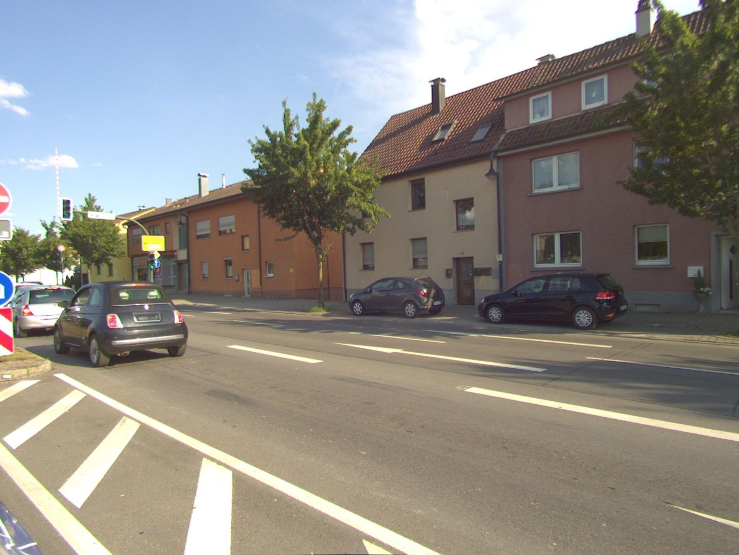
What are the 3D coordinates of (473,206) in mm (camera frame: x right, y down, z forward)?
(4721, -3163, 21121)

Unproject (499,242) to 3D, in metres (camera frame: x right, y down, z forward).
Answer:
(5.10, -1.34, 18.28)

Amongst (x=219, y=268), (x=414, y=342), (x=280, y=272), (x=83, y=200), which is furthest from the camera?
(x=83, y=200)

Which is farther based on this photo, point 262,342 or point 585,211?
point 585,211

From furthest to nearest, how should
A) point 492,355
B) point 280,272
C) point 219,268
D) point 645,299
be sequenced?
point 219,268 → point 280,272 → point 645,299 → point 492,355

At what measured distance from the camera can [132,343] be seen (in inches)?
309

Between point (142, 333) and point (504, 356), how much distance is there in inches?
261

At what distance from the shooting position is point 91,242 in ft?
128

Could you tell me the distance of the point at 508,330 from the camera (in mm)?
12931

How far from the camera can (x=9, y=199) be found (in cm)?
744

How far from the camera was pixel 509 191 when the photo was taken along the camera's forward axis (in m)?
18.1

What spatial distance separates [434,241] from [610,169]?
7.40m

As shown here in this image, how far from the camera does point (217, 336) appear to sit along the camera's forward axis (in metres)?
12.4

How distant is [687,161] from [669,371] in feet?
19.2

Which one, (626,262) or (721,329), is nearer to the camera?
(721,329)

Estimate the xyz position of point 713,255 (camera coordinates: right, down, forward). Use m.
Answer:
(10.02, -0.63, 13.78)

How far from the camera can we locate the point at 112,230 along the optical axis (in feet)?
133

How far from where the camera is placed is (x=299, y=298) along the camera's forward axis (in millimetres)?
28543

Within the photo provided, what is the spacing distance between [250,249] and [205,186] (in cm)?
1333

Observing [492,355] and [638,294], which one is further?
[638,294]

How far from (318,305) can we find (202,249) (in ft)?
52.7

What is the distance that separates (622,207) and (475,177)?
5646 mm

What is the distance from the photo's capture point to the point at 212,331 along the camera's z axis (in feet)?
45.3
